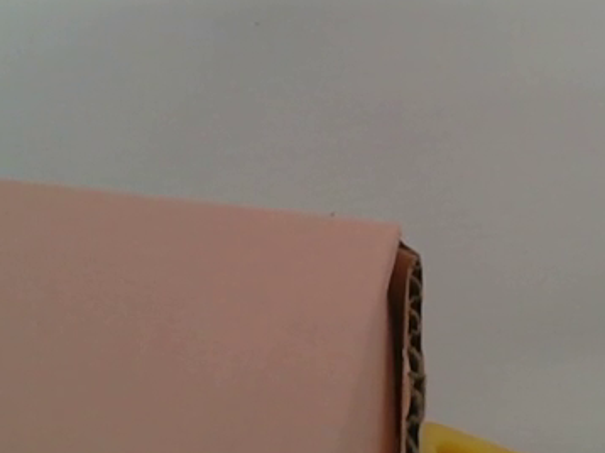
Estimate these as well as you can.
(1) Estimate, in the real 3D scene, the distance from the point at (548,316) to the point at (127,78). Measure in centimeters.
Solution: Somewhere around 20.4 cm.
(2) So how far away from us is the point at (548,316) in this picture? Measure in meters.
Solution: I'd say 0.206 m.
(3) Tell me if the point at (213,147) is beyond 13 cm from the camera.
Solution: yes
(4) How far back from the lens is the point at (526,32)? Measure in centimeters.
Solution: Roughly 24.1 cm from the viewpoint.
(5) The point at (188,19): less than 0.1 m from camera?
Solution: no
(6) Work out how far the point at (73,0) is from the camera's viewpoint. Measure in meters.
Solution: It's about 0.326 m away.
